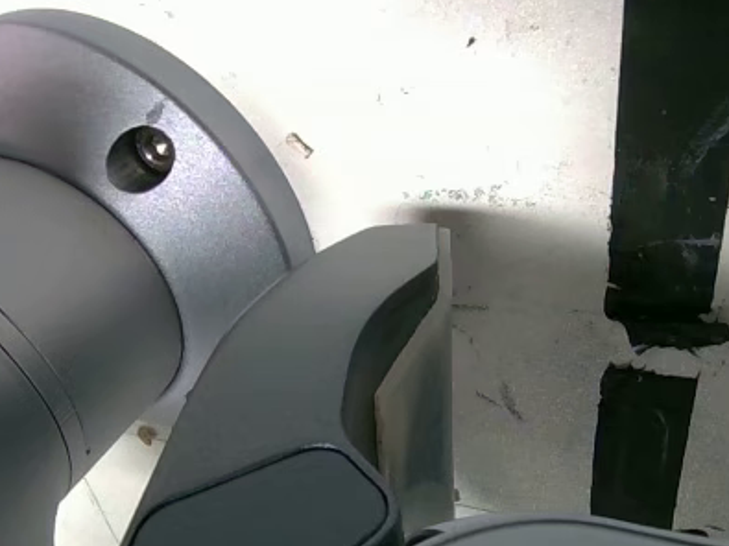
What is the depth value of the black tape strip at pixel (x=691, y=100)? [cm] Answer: 11.0 cm
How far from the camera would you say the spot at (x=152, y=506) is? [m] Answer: 0.073 m
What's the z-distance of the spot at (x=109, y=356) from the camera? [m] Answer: 0.147 m
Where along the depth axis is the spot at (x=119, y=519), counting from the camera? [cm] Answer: 25.0 cm
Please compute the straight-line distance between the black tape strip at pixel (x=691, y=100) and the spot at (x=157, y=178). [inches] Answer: 4.0 in
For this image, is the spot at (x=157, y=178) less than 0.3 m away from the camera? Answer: Yes
